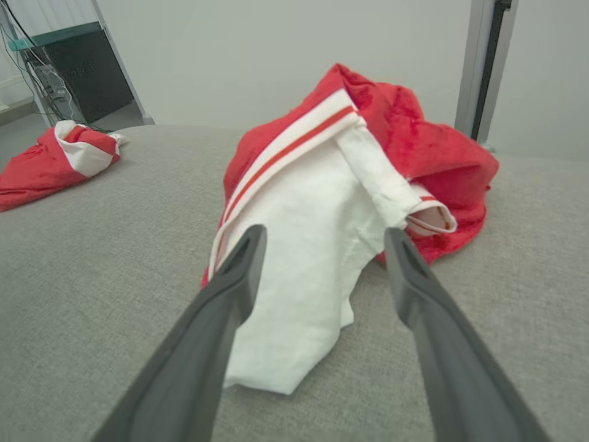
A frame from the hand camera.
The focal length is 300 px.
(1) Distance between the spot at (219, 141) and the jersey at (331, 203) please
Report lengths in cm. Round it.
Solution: 34 centimetres
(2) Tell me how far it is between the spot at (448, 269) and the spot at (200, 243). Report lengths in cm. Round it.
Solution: 18 centimetres
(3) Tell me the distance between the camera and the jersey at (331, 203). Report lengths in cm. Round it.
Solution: 14 centimetres
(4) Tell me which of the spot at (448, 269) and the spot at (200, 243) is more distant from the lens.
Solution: the spot at (200, 243)
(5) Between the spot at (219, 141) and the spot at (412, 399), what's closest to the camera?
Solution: the spot at (412, 399)
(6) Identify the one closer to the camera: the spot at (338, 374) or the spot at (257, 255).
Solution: the spot at (257, 255)
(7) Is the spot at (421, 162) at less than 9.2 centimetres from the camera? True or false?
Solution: false
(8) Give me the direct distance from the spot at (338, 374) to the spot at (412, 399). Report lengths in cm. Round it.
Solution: 4 centimetres
